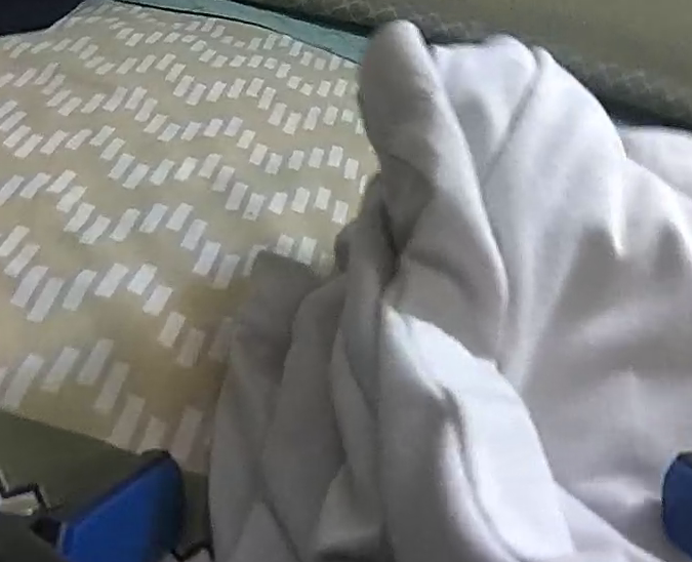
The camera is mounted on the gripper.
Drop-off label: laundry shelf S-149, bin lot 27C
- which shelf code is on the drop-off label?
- S-149
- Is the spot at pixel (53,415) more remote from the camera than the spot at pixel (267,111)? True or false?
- false
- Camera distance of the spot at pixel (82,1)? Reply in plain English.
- It's roughly 33.9 centimetres from the lens.
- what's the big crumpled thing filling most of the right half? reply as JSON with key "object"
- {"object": "white cloth"}
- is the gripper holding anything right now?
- It doesn't look like it's gripping anything; the two blue fingers are wide apart with white cloth between them.
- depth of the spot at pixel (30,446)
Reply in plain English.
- Maybe 15.2 centimetres.
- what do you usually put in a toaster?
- slices of bread
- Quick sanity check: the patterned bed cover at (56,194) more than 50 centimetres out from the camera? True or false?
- false
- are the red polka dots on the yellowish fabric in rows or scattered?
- There are no red polka dots on it, the marks are small white rectangles in wavy zigzag rows.
